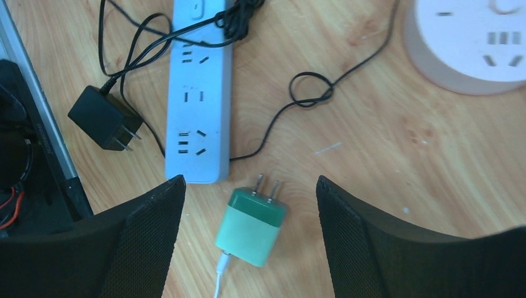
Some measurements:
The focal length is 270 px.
Question: Hauling the white power strip over to the black plug, which side of the white power strip is the trailing side, right or left?
Answer: right

Question: Suppose the picture is rotated 180 degrees. Which side of the gripper would the white power strip then be on, left or right?
Answer: right

Question: To reach the black plug from the image centre, should the gripper move away from or towards the image's right edge?
Answer: away from

